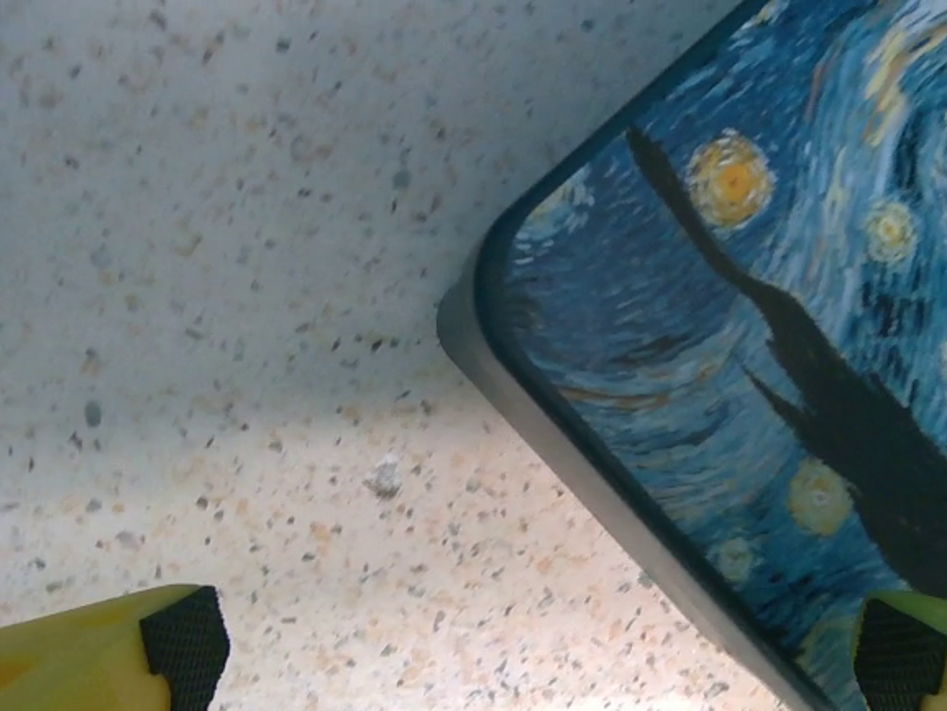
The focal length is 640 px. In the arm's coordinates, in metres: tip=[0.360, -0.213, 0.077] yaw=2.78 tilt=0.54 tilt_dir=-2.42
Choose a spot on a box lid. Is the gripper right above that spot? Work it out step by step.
Box lid: at (788, 322)
Where the gripper would land: (463, 527)
Offset right in the picture ~ 0.036 m
Offset up in the picture ~ 0.044 m
Picture right, in the arm's axes = (cos(yaw), sin(yaw)) = (cos(2.78), sin(2.78)) = (-0.935, 0.354)
Picture up, in the arm's axes = (-sin(yaw), cos(yaw)) = (-0.354, -0.935)
Move = offset right * picture right + offset up * picture up = 0.036 * (-0.935, 0.354) + 0.044 * (-0.354, -0.935) = (-0.049, -0.028) m
New position = tip + move = (0.360, -0.213) + (-0.049, -0.028) = (0.311, -0.241) m
Distance to move = sqrt((-0.049)**2 + (-0.028)**2) = 0.056 m
Lined up (within 0.02 m)? 0.056 >= 0.02, so no
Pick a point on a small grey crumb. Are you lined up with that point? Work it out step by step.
Small grey crumb: at (386, 475)
Where the gripper would land: (463, 527)
Offset right in the picture ~ -0.018 m
Offset up in the picture ~ 0.014 m
Picture right, in the arm's axes = (cos(yaw), sin(yaw)) = (cos(2.78), sin(2.78)) = (-0.935, 0.354)
Picture up, in the arm's axes = (-sin(yaw), cos(yaw)) = (-0.354, -0.935)
Move = offset right * picture right + offset up * picture up = -0.018 * (-0.935, 0.354) + 0.014 * (-0.354, -0.935) = (0.012, -0.019) m
New position = tip + move = (0.360, -0.213) + (0.012, -0.019) = (0.372, -0.232) m
Distance to move = sqrt(0.012**2 + (-0.019)**2) = 0.022 m
Lined up (within 0.02 m)? 0.022 >= 0.02, so no
